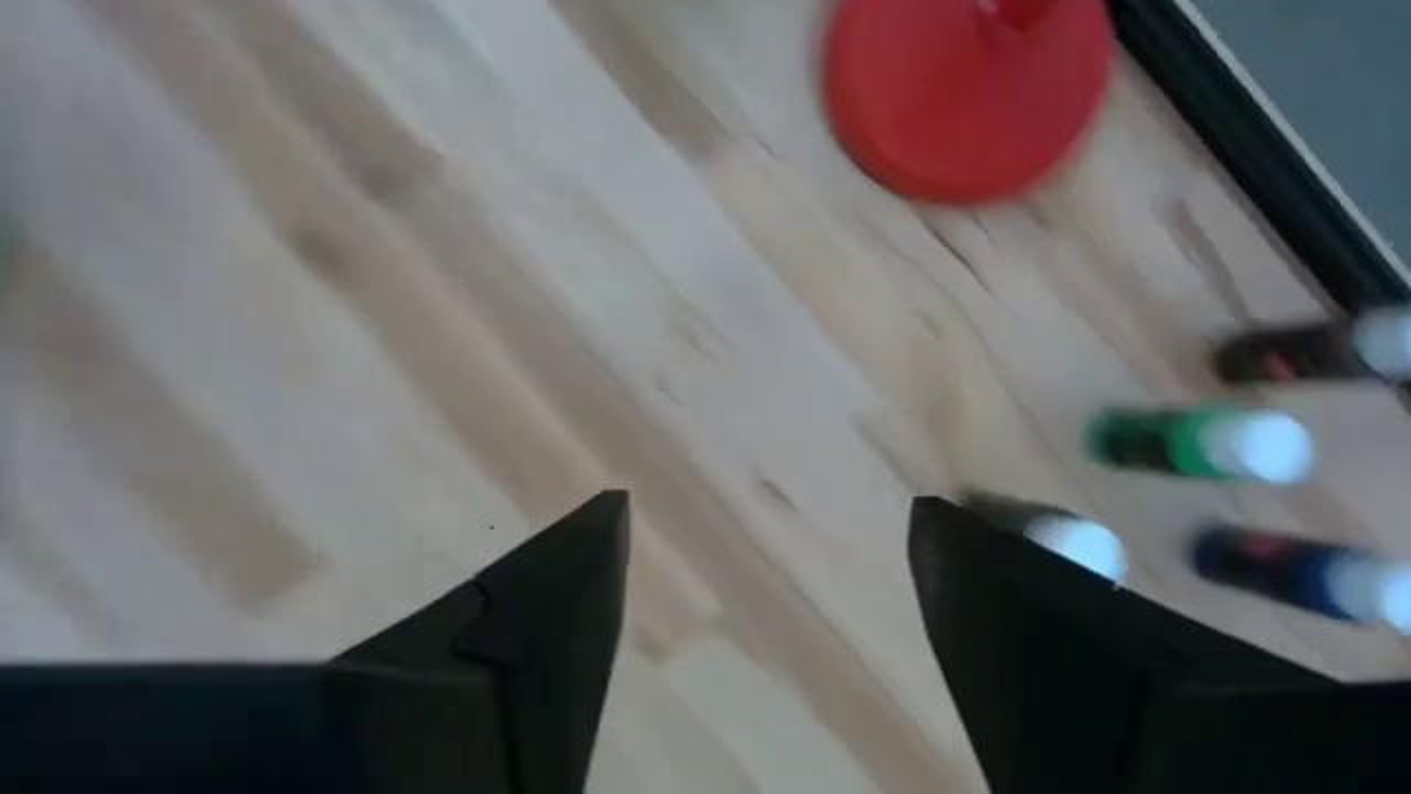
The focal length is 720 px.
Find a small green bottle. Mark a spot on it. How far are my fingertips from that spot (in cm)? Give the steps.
Where the fingertips would meet: at (778, 524), depth ≈ 10.9 cm
Small green bottle: at (1218, 442), depth ≈ 29.4 cm
Forward = object depth - fingertip depth = 29.4 - 10.9 = 18.5 cm
Right of the fingertips ≈ 20.1 cm
Down from the fingertips ≈ -0.2 cm
Straight-line distance = sqrt(forward^2 + right^2 + down^2) = sqrt(18.5^2 + 20.1^2 + (-0.2)^2) = 27.3 cm
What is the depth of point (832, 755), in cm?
36.3
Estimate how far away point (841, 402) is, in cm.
36.8
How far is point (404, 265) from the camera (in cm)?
35.5
